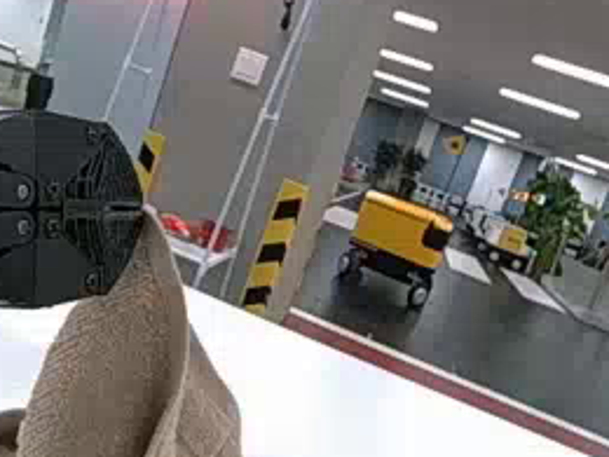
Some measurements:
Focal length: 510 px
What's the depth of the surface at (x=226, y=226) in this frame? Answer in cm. about 202cm
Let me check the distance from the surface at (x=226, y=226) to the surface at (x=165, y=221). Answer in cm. about 25cm
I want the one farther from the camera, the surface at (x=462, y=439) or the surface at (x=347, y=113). the surface at (x=347, y=113)
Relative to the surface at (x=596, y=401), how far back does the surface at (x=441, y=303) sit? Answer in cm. about 116cm
